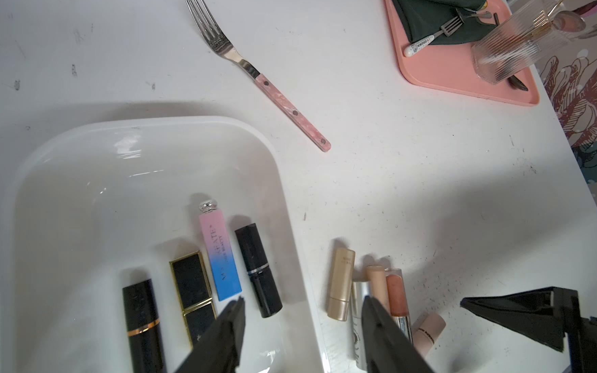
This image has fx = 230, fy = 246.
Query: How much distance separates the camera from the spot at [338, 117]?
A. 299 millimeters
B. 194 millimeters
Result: A
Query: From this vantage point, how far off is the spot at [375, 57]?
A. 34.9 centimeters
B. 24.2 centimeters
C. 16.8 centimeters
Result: A
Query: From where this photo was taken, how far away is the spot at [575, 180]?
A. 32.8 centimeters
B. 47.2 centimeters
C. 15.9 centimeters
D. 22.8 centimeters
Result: B
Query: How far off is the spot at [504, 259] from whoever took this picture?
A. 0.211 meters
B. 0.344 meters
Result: B
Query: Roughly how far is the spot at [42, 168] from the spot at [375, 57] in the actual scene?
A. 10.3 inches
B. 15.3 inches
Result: B
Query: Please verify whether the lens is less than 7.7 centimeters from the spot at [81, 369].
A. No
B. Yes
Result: A
